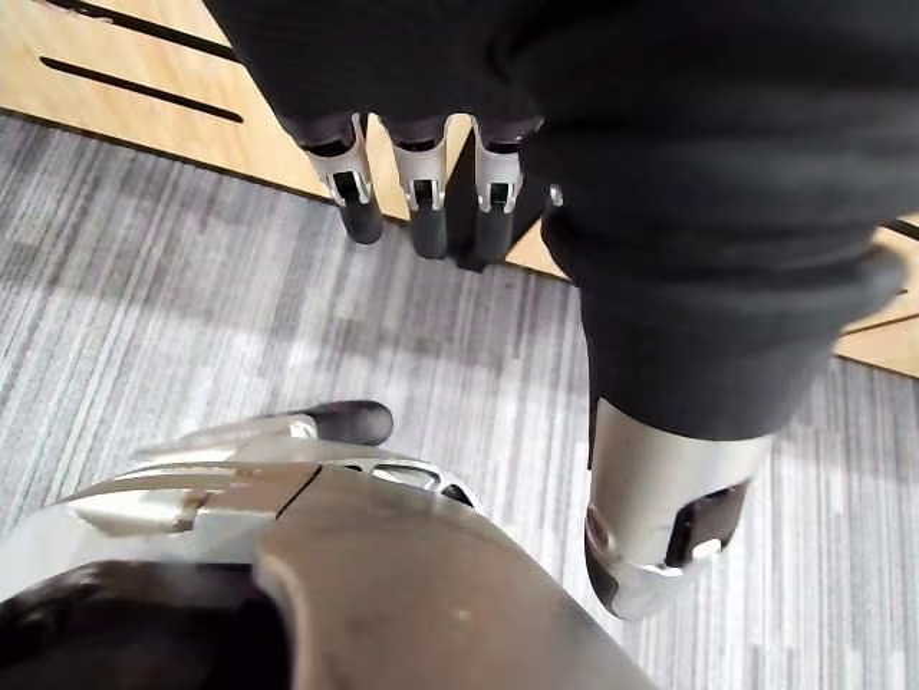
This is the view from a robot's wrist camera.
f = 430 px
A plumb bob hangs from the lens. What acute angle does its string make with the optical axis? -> 20°.
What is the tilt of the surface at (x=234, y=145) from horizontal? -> 85°.
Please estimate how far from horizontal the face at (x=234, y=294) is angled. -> 0°.
